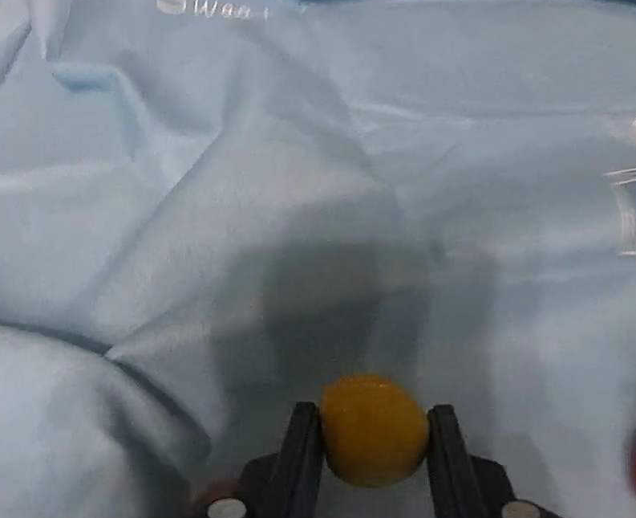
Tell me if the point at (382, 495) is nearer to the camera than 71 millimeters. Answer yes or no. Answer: no
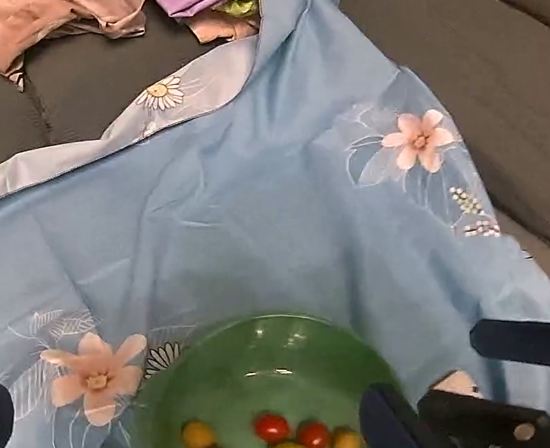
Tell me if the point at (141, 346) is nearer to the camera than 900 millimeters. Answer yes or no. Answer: yes
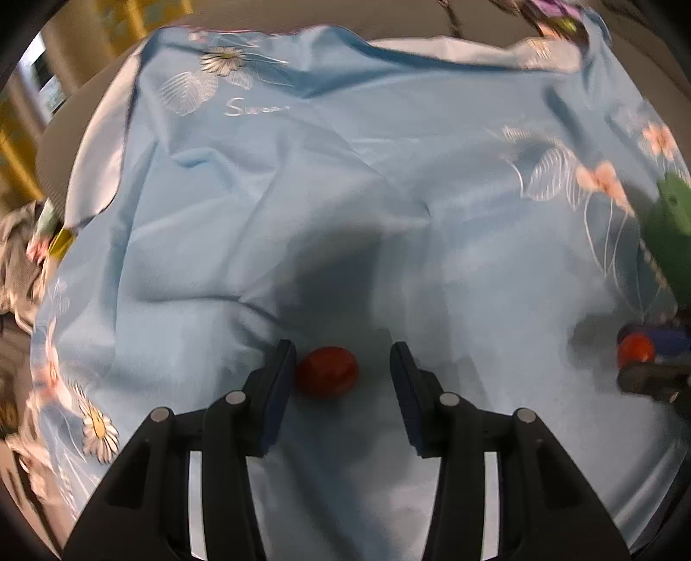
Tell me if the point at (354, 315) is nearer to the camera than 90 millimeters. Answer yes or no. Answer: no
